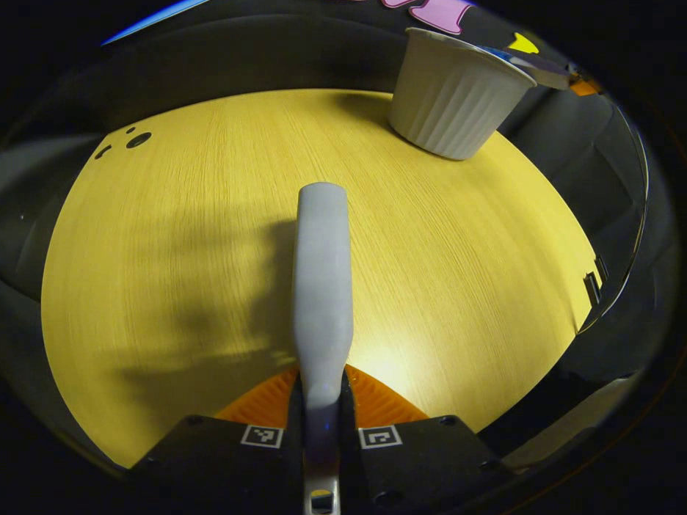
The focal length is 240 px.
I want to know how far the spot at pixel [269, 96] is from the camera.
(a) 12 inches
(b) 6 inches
a
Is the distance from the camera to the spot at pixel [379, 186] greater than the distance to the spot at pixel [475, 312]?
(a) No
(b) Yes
b
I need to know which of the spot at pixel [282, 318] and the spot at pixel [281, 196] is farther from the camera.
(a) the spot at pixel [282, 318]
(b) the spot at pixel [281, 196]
b
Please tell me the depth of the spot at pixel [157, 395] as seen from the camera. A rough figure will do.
4 inches.
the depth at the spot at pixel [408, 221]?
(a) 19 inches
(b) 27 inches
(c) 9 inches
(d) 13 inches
c
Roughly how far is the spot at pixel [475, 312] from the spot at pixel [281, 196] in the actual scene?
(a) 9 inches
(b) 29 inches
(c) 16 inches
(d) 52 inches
a
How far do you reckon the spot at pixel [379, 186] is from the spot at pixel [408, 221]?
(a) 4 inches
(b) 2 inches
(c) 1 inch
b
